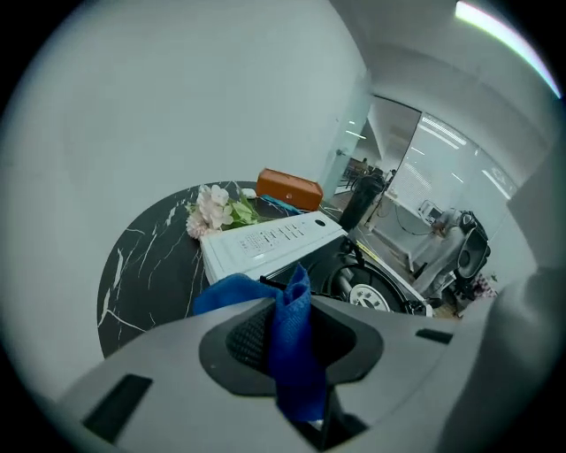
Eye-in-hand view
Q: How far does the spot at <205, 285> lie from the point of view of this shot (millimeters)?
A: 184 millimeters from the camera.
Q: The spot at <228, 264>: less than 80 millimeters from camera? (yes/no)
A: No
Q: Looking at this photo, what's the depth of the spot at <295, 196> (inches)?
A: The depth is 18.9 inches.
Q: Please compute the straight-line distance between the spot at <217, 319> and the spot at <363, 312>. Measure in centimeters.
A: Roughly 8.6 centimeters.
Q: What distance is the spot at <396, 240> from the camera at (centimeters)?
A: The camera is 183.7 centimeters from the spot at <396, 240>.
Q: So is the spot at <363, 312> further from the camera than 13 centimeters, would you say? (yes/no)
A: No
